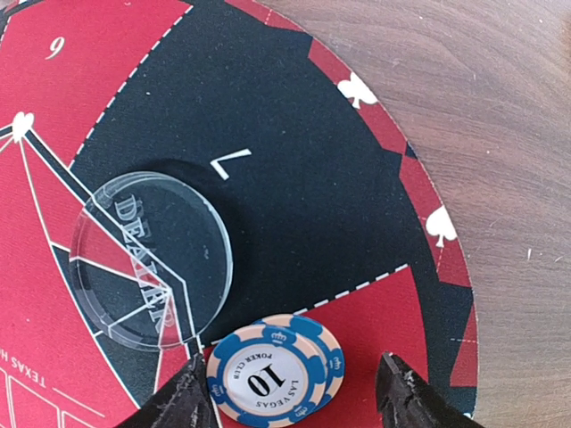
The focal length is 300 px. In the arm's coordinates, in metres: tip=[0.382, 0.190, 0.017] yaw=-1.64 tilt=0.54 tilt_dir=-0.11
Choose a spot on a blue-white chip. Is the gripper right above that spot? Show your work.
Blue-white chip: pixel (264, 370)
Spot straight below the gripper: (294, 373)
Offset right in the picture ≈ -0.010 m
Offset up in the picture ≈ 0.002 m
Picture right, in the arm's axes = (cos(yaw), sin(yaw)) = (cos(-1.64), sin(-1.64)) = (-0.069, -0.998)
Picture up, in the arm's axes = (-sin(yaw), cos(yaw)) = (0.998, -0.069)
Move = offset right · picture right + offset up · picture up = -0.010 · (-0.069, -0.998) + 0.002 · (0.998, -0.069) = (0.003, 0.010) m
Goal = tip + move = (0.382, 0.190) + (0.003, 0.010) = (0.385, 0.200) m
Distance to move = √(0.003² + 0.010²) = 0.010 m
Lined up (within 0.02 m)? 0.010 < 0.02, so yes
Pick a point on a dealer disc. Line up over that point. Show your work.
Dealer disc: pixel (159, 240)
Spot straight below the gripper: (294, 373)
Offset right in the picture ≈ -0.045 m
Offset up in the picture ≈ 0.045 m
Picture right, in the arm's axes = (cos(yaw), sin(yaw)) = (cos(-1.64), sin(-1.64)) = (-0.069, -0.998)
Picture up, in the arm's axes = (-sin(yaw), cos(yaw)) = (0.998, -0.069)
Move = offset right · picture right + offset up · picture up = -0.045 · (-0.069, -0.998) + 0.045 · (0.998, -0.069) = (0.048, 0.042) m
Goal = tip + move = (0.382, 0.190) + (0.048, 0.042) = (0.430, 0.232) m
Distance to move = √(0.048² + 0.042²) = 0.064 m
Lined up already (within 0.02 m)? 0.064 ≥ 0.02, so no
